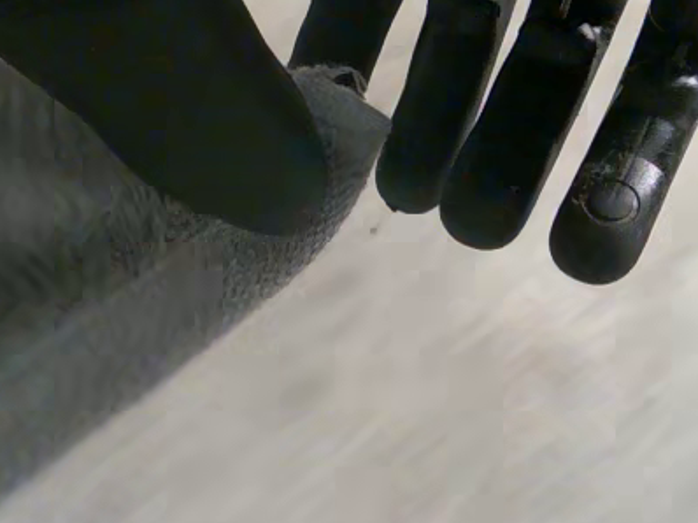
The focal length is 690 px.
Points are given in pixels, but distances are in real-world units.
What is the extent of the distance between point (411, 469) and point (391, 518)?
28 millimetres

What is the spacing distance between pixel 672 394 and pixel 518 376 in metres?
0.090

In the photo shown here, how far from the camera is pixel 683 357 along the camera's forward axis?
1.289 ft

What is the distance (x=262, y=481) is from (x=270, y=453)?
16 mm

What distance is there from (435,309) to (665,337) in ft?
0.447

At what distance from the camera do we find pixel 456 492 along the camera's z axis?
0.379 meters

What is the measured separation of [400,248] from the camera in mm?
414

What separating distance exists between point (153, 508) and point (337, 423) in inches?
4.37

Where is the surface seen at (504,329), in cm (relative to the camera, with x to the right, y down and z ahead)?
(9.1, 3.9, 40.0)

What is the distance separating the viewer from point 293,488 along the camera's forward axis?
38.4cm

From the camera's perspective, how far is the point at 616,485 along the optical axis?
14.84 inches

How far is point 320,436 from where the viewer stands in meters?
0.391

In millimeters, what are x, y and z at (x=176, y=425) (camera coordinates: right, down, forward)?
(-97, 93, 396)

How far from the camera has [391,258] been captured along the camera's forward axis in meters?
0.412

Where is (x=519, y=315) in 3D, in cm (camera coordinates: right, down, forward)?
(10.1, 3.1, 40.2)

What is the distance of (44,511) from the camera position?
38.8 centimetres

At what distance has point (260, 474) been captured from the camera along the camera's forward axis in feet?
1.270
